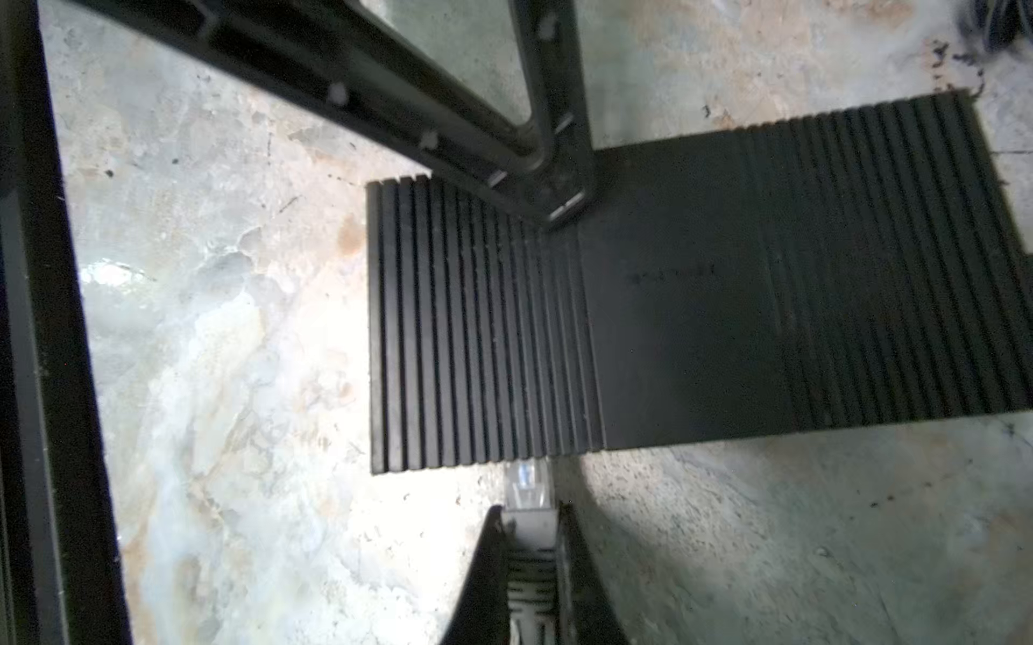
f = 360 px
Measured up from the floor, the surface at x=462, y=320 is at 0.8 inches.
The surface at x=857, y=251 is 0.6 inches above the floor.
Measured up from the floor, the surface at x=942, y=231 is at 0.6 inches.
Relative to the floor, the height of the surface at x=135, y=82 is 0.0 inches.
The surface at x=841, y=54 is 0.0 inches above the floor.
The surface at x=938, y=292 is 0.7 inches above the floor.
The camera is 4.2 inches above the floor.
